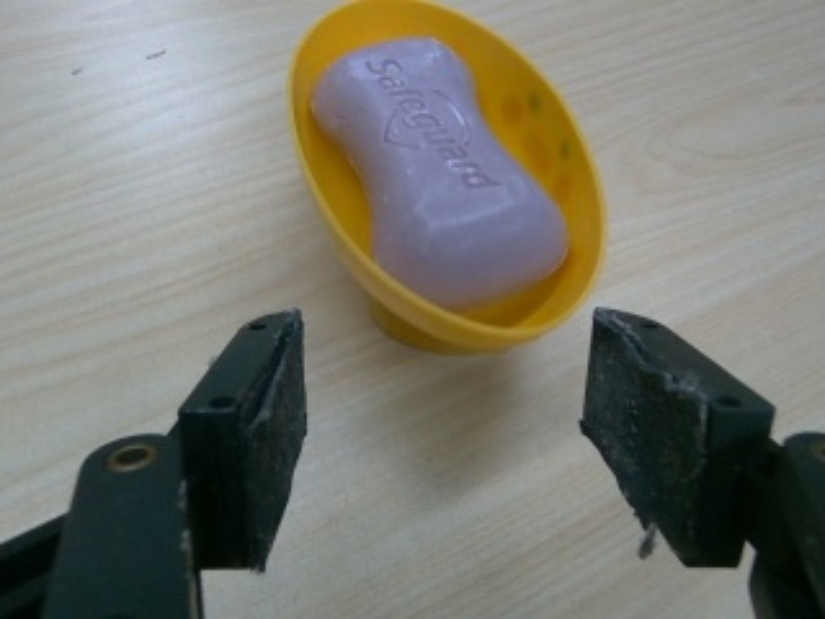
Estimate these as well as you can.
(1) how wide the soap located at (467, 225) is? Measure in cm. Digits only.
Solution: 3.9
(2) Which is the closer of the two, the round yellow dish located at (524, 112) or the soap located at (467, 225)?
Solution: soap
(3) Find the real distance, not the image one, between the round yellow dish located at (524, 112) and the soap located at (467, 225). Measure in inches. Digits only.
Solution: 2.2
